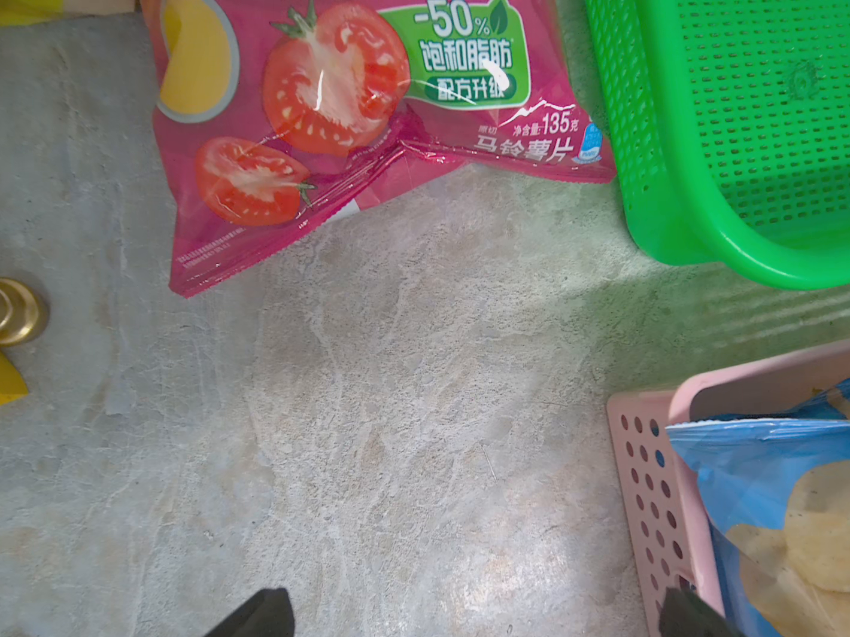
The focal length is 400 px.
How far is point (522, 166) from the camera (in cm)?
19.1
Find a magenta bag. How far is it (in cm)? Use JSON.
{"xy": [316, 110], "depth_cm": 14.5}
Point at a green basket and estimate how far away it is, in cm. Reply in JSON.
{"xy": [838, 143], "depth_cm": 28.9}
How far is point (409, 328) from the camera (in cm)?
23.1
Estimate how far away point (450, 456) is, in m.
0.234
